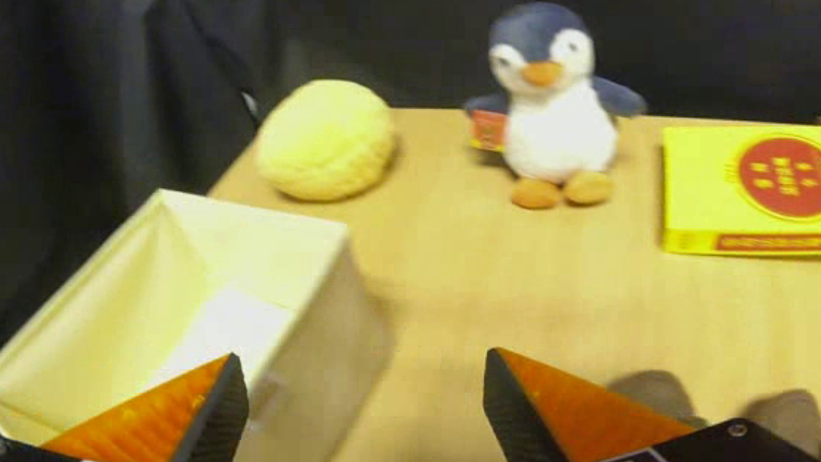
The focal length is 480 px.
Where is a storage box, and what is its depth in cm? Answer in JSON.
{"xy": [303, 322], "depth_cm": 25.7}
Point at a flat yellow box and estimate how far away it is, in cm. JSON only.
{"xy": [774, 193], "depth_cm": 33.0}
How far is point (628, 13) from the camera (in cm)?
53.5
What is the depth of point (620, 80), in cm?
60.1
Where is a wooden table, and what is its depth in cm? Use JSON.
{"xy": [524, 308], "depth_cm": 38.9}
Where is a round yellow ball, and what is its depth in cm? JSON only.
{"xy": [325, 139], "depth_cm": 50.6}
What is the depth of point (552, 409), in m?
0.10
